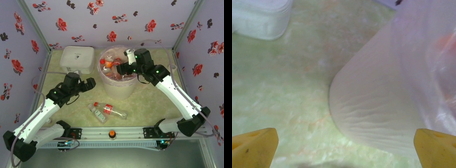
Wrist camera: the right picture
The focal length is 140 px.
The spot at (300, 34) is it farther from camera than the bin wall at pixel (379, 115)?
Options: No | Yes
Yes
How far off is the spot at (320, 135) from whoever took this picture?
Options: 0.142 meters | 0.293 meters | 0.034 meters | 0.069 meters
0.293 meters
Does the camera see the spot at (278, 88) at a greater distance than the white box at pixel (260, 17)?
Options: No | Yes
Yes
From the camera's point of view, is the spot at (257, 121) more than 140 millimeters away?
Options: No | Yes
Yes
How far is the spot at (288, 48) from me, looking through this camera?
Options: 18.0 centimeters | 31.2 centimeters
31.2 centimeters
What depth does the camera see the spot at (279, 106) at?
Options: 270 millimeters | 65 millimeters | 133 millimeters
270 millimeters
